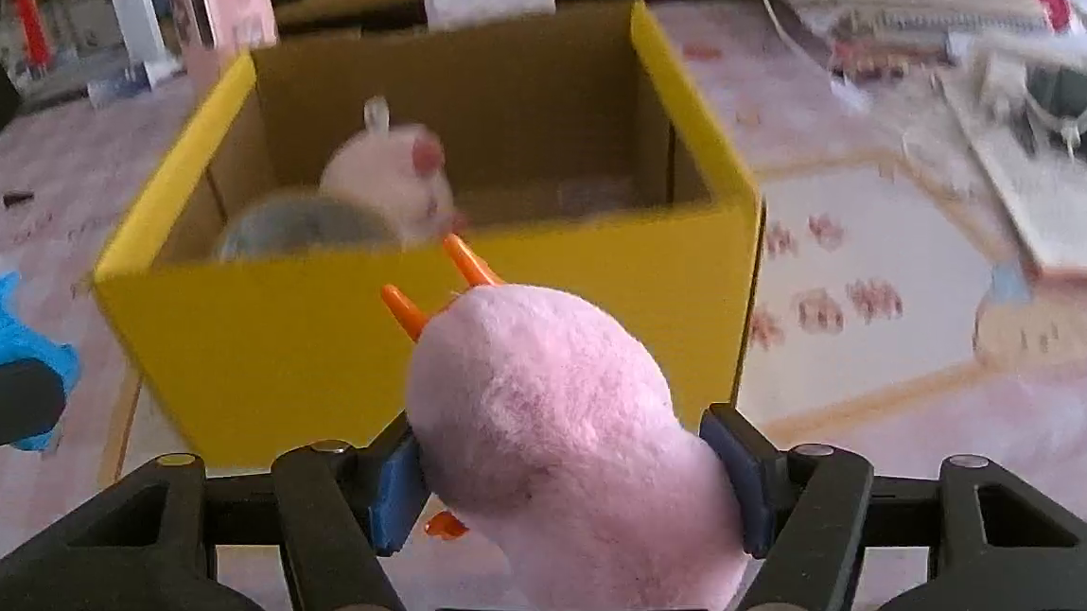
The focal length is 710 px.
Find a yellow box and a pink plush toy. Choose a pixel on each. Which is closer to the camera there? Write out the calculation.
Yellow box: pixel (559, 113), depth ≈ 42.1 cm
Pink plush toy: pixel (549, 433), depth ≈ 10.2 cm
Comparison: 10.2 < 42.1
Closer: pink plush toy
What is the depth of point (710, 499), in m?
0.101
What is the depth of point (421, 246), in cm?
21.5
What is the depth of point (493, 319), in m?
0.110
